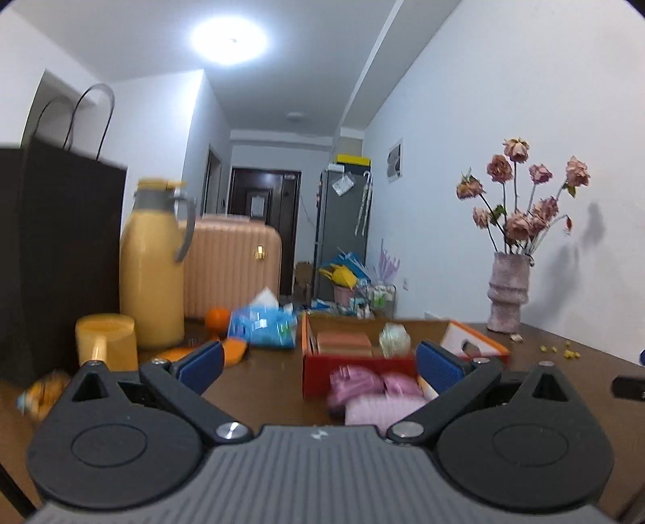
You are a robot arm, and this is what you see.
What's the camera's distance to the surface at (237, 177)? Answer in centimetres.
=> 467.9 centimetres
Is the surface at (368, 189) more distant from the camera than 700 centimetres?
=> no
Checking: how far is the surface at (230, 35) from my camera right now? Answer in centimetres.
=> 190.1 centimetres
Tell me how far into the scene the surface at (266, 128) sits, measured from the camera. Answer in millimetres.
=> 4243 millimetres
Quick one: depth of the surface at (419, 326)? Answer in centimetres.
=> 59.8 centimetres
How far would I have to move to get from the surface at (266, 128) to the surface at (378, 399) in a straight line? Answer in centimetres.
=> 465.8 centimetres
